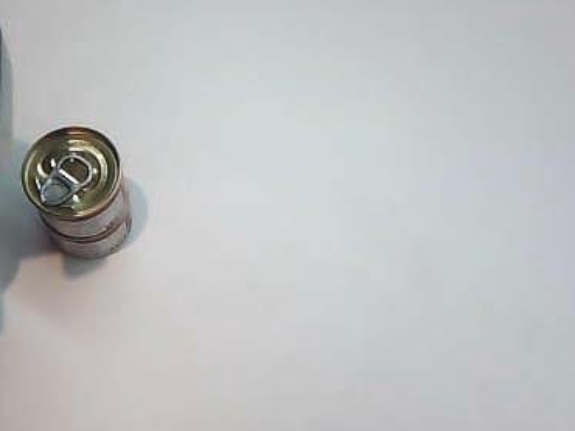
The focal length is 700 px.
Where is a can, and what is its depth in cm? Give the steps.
Position in the image: (73, 176)
Edge pixels: (39, 213), (121, 172)
Span in the image = √((121 - 39)² + (213 - 172)²) = 92 px
Physical span ≈ 4.9 cm
Depth = focal length × physical span / span in the image = 700 × 4.9 / 92 = 37.3 cm
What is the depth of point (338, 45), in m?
0.509
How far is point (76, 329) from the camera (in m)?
0.424
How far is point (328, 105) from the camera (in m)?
0.489
